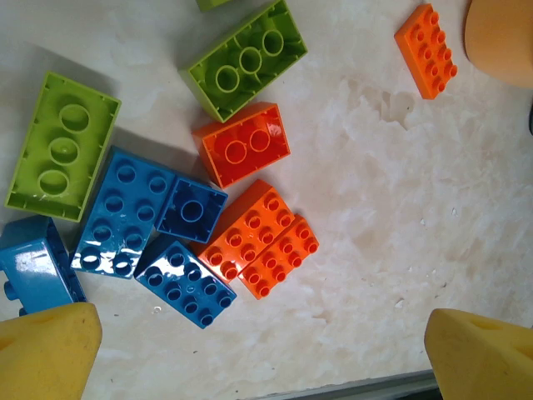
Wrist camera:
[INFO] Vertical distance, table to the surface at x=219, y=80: 0.6 inches
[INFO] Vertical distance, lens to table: 7.3 inches
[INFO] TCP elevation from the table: 4.8 inches
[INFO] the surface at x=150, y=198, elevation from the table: 0.8 inches
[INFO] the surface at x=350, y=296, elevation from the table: 0.0 inches
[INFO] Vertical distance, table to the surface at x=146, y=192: 0.8 inches
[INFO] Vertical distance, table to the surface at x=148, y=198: 0.8 inches
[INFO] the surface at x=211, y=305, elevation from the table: 0.8 inches
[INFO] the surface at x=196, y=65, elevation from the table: 0.9 inches
